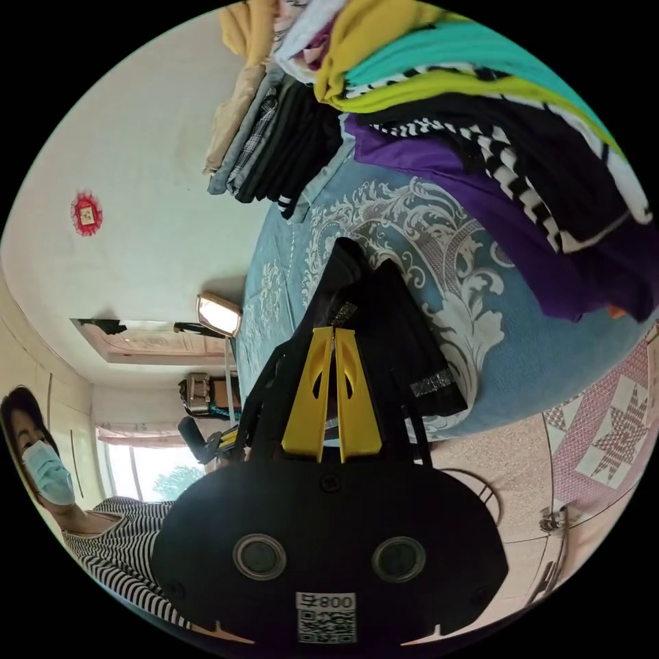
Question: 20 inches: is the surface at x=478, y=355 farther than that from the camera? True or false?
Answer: False

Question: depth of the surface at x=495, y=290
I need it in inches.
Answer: 6.2 inches

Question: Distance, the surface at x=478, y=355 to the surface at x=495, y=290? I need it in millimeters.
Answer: 71 millimeters

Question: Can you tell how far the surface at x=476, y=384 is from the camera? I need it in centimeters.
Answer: 17.6 centimeters

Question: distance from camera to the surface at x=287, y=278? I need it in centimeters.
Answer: 67.8 centimeters

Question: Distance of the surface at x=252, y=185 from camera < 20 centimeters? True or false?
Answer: False

